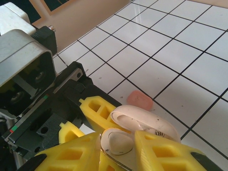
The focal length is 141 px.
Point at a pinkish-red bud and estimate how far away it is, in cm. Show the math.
Pixel: (140, 100)
Edges: (128, 95), (153, 103)
Size in the image = sqrt((153 - 128)^2 + (103 - 95)^2) = 26 px
True size ≈ 6.1 cm
Depth = focal length * true size / size in the image = 141 * 6.1 / 26 = 33.1 cm
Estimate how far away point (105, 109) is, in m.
0.126
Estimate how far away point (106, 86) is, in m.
0.400
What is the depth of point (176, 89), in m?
0.339
